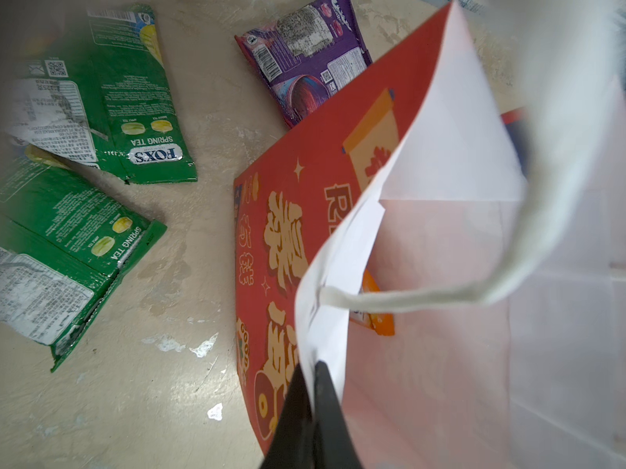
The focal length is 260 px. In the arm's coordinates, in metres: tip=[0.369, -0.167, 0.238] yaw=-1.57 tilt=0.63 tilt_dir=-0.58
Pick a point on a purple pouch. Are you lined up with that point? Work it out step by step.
Purple pouch: pixel (308, 54)
Spot straight below the gripper: (276, 336)
Offset right in the image ≈ 0.075 m
Offset up in the image ≈ 0.248 m
Image right, in the arm's axes = (cos(yaw), sin(yaw)) = (cos(-1.57), sin(-1.57)) = (0.001, -1.000)
Image up, in the arm's axes = (-sin(yaw), cos(yaw)) = (1.000, 0.001)
Move = offset right × image right + offset up × image up = 0.075 × (0.001, -1.000) + 0.248 × (1.000, 0.001) = (0.248, -0.075) m
New position = tip + move = (0.369, -0.167) + (0.248, -0.075) = (0.617, -0.242) m
Distance to move = √(0.248² + (-0.075)²) = 0.259 m
Lined up (within 0.02 m)? 0.259 ≥ 0.02, so no
